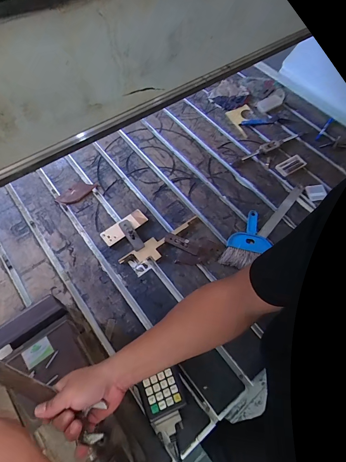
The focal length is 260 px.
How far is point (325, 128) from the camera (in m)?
0.94
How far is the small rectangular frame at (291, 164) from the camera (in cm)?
86.5
